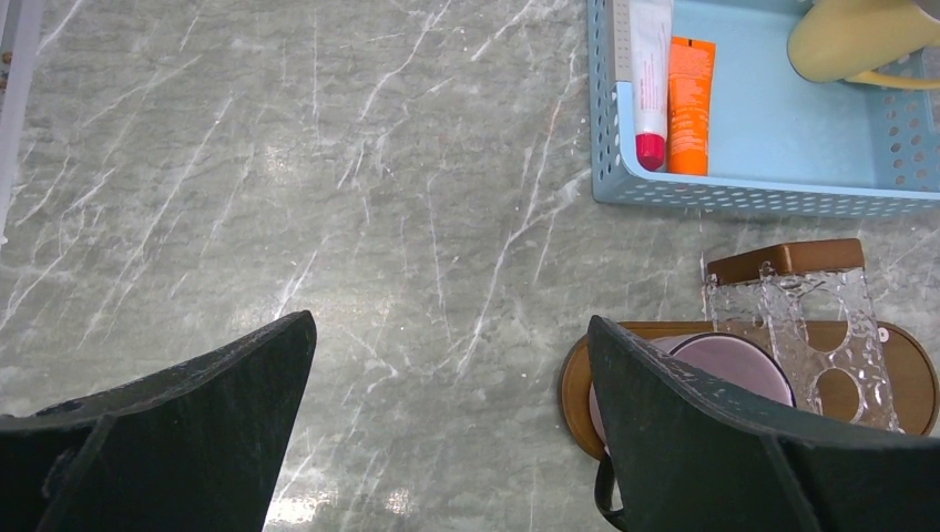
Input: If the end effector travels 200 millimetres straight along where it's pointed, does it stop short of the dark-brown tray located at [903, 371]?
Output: No
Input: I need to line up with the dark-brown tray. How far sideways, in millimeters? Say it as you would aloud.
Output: Right: three hundred forty-six millimetres
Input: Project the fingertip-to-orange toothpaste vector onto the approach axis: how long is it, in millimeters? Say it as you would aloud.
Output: Two hundred sixty-one millimetres
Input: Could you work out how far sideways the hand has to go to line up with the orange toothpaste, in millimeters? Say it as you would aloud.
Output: Right: one hundred eighty millimetres
